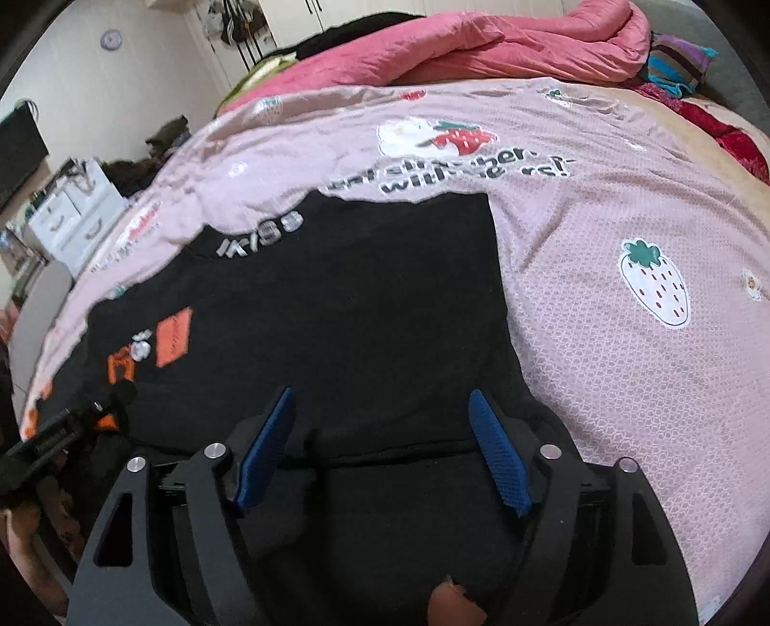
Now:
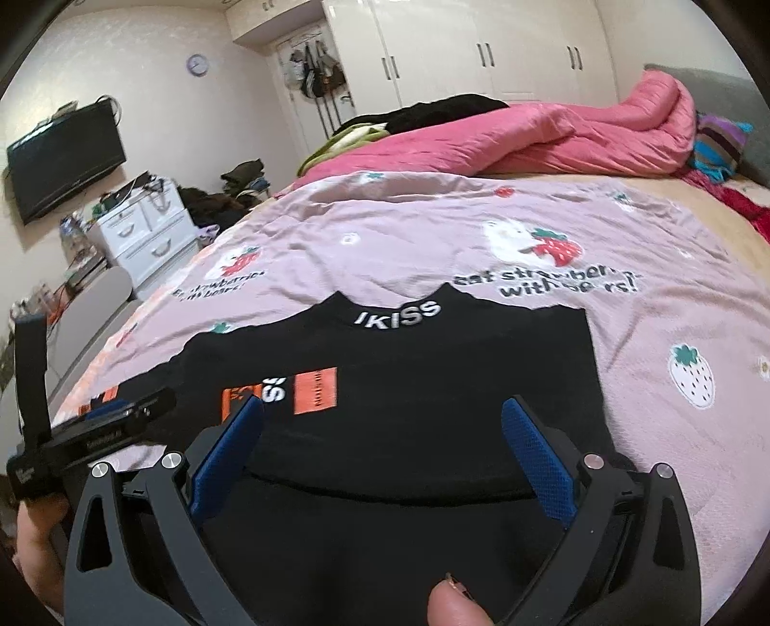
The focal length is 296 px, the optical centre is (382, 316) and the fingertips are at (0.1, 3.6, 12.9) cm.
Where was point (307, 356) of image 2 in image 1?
[174, 302]
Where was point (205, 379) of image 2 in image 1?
[98, 350]
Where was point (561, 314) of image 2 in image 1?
[453, 203]
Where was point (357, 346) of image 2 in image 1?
[217, 280]
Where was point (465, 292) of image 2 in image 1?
[334, 195]
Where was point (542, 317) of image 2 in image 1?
[424, 207]
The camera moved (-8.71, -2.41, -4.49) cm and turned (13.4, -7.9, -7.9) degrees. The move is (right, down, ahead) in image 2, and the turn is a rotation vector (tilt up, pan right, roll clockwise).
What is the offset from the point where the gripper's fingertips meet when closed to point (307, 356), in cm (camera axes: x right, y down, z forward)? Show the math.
Same point in image 1: (174, 302)
Lens distortion: too large to triangulate
Estimated depth ≈ 29.4 cm
Right of the camera ≈ -7.7 cm
Down from the camera ≈ 4.1 cm
From the fingertips = (right, down, depth) - fingertips = (-7.7, 4.1, 29.4) - (0.1, 3.6, 12.9) = (-7.8, 0.5, 16.5) cm
Between the fingers? no
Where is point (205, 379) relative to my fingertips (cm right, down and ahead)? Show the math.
Same point in image 1: (98, 350)
Lens distortion: too large to triangulate
Estimated depth ≈ 28.6 cm
Right of the camera ≈ -20.0 cm
Down from the camera ≈ 7.2 cm
From the fingertips = (right, down, depth) - fingertips = (-20.0, 7.2, 28.6) - (0.1, 3.6, 12.9) = (-20.1, 3.6, 15.7) cm
Between the fingers? no
